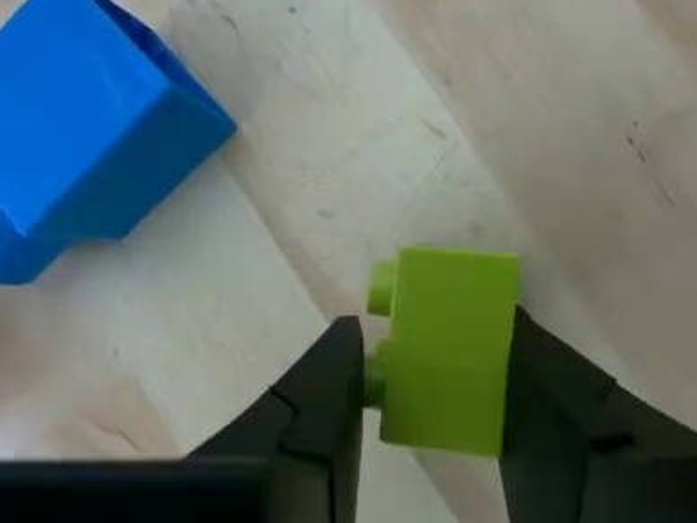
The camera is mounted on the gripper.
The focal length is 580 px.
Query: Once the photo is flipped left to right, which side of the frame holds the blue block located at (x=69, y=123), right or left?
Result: right
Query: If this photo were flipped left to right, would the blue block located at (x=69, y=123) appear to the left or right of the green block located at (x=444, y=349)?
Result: right
